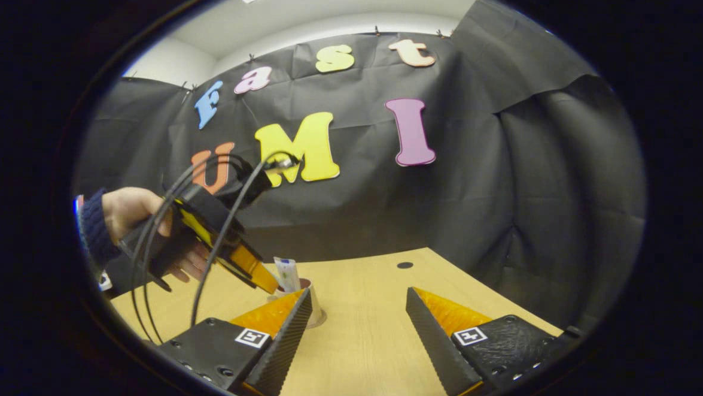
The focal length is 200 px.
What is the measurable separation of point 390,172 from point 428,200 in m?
0.188

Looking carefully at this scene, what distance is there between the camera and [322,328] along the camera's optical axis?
0.296 metres

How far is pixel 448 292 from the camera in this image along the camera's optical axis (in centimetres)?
35.8

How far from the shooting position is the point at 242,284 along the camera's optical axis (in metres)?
0.493

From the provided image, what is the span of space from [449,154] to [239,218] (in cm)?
92.4

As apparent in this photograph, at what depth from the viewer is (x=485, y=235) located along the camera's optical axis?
629mm

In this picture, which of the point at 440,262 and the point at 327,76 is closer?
the point at 440,262

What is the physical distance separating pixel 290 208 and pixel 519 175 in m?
0.919

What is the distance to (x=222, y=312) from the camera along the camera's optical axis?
30.2 centimetres

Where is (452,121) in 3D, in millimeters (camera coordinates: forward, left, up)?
(633, -396, 349)

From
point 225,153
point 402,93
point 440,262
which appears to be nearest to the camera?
point 440,262

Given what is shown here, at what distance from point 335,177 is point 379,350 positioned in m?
0.629

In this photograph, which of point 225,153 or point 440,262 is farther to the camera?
point 225,153

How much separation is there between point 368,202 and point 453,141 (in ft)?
1.408

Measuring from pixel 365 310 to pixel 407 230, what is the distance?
0.429 m

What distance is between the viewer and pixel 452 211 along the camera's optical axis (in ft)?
2.195

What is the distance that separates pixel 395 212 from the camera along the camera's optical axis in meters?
0.705

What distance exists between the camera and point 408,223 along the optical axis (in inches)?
27.89

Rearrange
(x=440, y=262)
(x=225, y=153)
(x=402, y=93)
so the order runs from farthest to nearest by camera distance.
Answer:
(x=225, y=153), (x=402, y=93), (x=440, y=262)

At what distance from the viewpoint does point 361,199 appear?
2.313 feet

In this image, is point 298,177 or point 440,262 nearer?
point 440,262

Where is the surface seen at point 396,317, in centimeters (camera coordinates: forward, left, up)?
(30.9, -8.8, -27.1)

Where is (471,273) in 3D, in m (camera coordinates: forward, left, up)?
(0.648, -0.515, -0.364)
